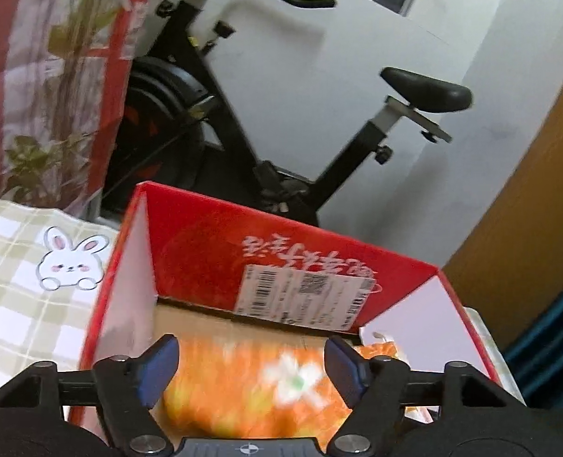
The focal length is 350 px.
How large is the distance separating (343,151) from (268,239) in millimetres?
669

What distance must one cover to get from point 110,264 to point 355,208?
1.169m

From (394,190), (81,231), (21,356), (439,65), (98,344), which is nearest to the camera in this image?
(98,344)

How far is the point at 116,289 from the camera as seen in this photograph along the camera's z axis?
0.553ft

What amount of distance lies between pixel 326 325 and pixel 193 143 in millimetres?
726

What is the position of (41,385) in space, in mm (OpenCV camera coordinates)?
(-63, 41, 68)

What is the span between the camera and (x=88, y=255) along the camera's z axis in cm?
32.6

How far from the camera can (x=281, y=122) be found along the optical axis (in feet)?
3.760

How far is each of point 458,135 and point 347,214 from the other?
20.58 inches

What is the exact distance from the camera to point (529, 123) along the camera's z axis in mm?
600

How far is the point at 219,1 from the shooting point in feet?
3.175

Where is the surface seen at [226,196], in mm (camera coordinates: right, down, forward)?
(-168, -98, 1046)

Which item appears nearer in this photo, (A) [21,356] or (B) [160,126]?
(A) [21,356]

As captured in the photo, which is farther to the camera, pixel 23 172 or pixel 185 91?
pixel 185 91

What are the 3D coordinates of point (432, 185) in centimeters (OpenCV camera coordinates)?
(46.5, -13.8, 99.1)

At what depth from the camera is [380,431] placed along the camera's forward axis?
0.062 metres

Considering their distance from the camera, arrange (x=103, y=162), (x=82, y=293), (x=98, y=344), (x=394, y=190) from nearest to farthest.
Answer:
(x=98, y=344) < (x=82, y=293) < (x=103, y=162) < (x=394, y=190)

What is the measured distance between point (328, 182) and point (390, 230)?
14.37 inches

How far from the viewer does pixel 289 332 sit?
0.351 m

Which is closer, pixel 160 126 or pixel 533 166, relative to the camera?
pixel 533 166

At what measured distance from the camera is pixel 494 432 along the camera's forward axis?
0.054m

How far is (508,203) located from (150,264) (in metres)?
0.655

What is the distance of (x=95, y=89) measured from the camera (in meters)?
0.634
